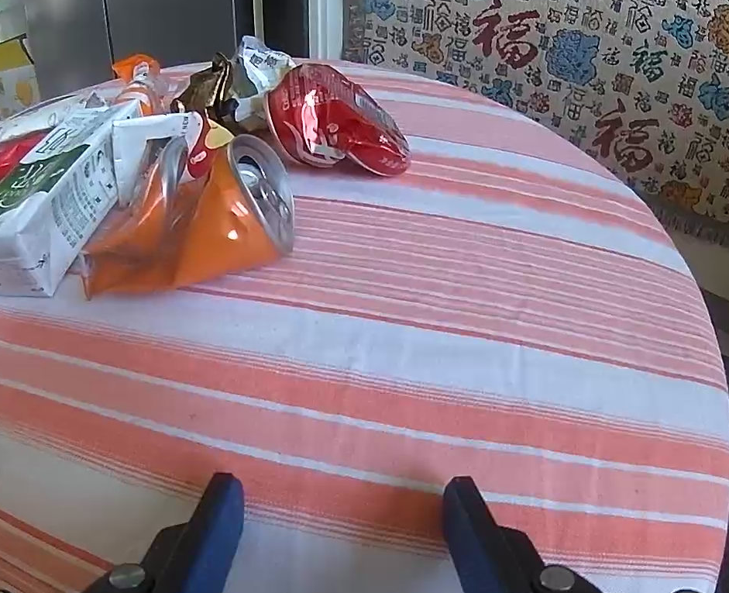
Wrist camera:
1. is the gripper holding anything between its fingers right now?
No, there's nothing between the fingers.
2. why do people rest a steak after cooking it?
Resting lets the juices settle so less runs out when it's cut.
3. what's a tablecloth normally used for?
It covers a table to protect it or make it look nicer.
4. distance the red can at (335, 122) and the orange cans at (211, 219)
10 cm
5. How far away does the point at (672, 73) sit from the point where this was shot?
63 cm
6. Does the orange cans at (211, 219) lie farther from the camera than the point at (164, 419)? Return a boolean.
True
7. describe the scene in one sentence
A gripper faces a table with a striped cloth, with crushed cans, a carton and other packaging grouped at the left and a patterned fabric hanging behind.
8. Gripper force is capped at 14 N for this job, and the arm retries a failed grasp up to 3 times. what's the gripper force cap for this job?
The gripper force is capped at 14 N.
9. Give me the range from the camera to the red can at (335, 122).
24 cm
